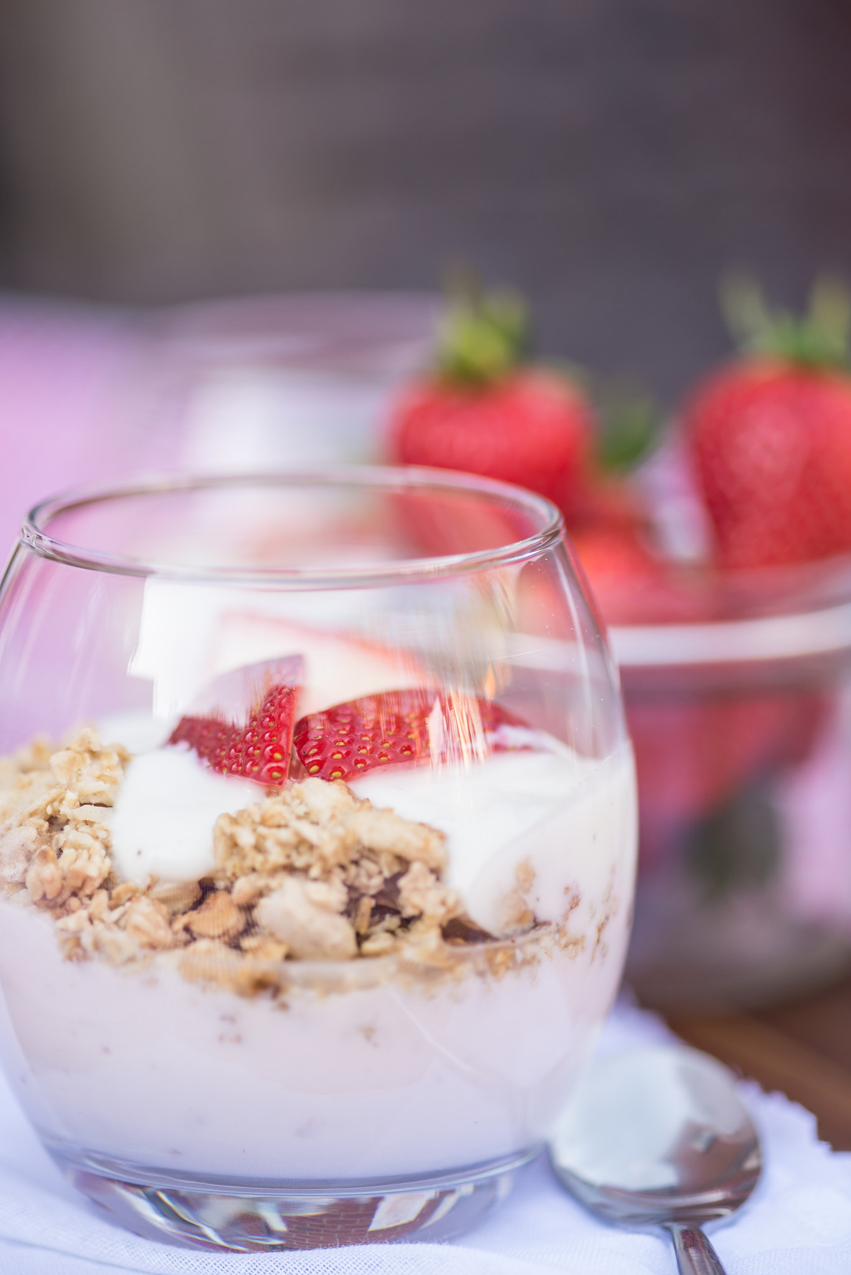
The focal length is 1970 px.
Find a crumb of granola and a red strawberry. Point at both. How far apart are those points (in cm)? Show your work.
Crumb of granola: pixel (306, 922), depth ≈ 20.7 cm
Red strawberry: pixel (398, 731), depth ≈ 21.7 cm
Offset across the image ≈ 2.2 cm
Depth offset = 21.7 - 20.7 = 1.0 cm
Straight-line distance = √(offset across the image² + depth offset²) = √(2.2² + 1.0²) = 2.4 cm
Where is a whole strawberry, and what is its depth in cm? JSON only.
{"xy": [494, 406], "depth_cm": 35.4}
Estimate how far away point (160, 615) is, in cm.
22.1
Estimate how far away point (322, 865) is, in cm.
20.8
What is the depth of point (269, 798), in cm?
21.2
